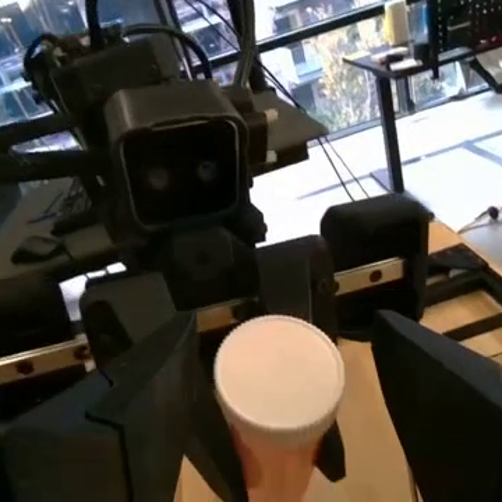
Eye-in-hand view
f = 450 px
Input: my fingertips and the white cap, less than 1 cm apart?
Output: no
